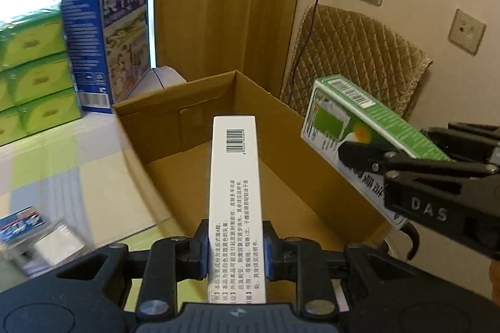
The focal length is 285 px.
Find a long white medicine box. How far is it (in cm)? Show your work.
Position in the image: (234, 190)
Edge pixels: (209, 210), (261, 209)
Apparent size = √((261 − 209)² + (210 − 209)²) = 52 px
Actual size ≈ 2.5 cm
Depth = focal length × actual size ÷ apparent size = 285 × 2.5 ÷ 52 = 13.7 cm
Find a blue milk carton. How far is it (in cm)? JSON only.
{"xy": [118, 38], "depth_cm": 49.7}
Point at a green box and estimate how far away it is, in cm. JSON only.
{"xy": [353, 129], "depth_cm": 18.2}
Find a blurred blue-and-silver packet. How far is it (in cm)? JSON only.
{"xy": [30, 235], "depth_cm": 29.2}
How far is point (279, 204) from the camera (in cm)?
42.2
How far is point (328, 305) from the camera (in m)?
0.061
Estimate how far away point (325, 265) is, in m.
0.081
